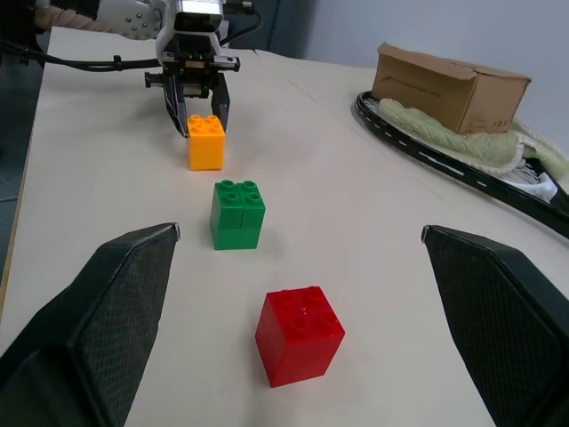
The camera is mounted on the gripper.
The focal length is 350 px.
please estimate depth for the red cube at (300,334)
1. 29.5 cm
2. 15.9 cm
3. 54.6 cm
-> 2
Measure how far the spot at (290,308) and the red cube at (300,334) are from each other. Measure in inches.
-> 0.6 in
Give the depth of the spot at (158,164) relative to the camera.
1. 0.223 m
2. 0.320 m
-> 2
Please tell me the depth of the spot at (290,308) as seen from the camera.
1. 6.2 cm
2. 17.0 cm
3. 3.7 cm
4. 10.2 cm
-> 2
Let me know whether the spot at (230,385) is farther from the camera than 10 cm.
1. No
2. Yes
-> 2
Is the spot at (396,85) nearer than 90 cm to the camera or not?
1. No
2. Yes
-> 2
